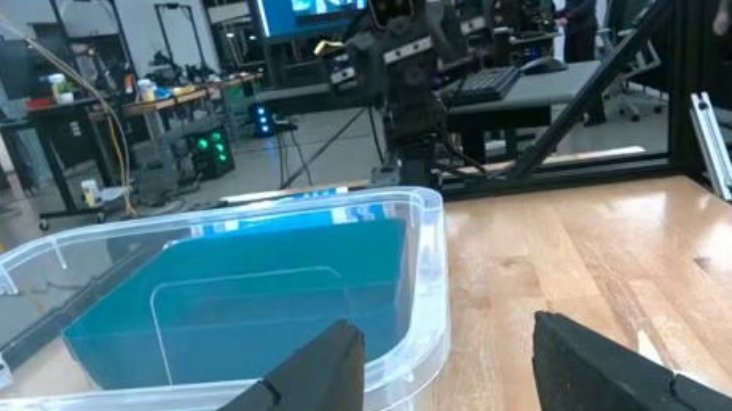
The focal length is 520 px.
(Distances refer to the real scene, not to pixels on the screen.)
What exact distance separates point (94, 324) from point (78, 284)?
31mm

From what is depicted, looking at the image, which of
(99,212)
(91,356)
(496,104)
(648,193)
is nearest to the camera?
(91,356)

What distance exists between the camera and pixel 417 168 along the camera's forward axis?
738 millimetres

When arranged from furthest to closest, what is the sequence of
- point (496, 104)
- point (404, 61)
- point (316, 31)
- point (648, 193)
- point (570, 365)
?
point (316, 31)
point (496, 104)
point (648, 193)
point (404, 61)
point (570, 365)

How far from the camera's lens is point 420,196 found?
0.910 ft

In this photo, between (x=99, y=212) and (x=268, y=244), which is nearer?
(x=268, y=244)

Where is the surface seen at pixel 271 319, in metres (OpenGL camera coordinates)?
(-0.054, -0.067, -0.302)

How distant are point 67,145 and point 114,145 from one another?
1.092 feet

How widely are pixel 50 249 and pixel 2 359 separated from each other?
65 mm

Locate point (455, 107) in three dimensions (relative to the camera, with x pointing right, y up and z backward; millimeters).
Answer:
(191, 206, -1097)

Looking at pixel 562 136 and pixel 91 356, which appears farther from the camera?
pixel 562 136

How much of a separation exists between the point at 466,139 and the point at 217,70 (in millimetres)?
4488

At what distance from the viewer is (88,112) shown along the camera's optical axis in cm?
426.4

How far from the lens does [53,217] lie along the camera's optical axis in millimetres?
4209

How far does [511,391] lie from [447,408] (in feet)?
0.147

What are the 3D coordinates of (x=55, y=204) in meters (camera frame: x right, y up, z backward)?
(-2.515, 0.000, -4.334)

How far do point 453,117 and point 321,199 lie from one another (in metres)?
0.853

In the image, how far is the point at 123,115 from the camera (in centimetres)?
433.3

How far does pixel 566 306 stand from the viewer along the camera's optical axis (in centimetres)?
41.4

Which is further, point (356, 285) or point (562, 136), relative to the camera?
point (562, 136)

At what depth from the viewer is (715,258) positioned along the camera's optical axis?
44.2 centimetres

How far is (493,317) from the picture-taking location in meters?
0.422

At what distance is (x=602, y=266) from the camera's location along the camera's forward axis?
46.8 cm
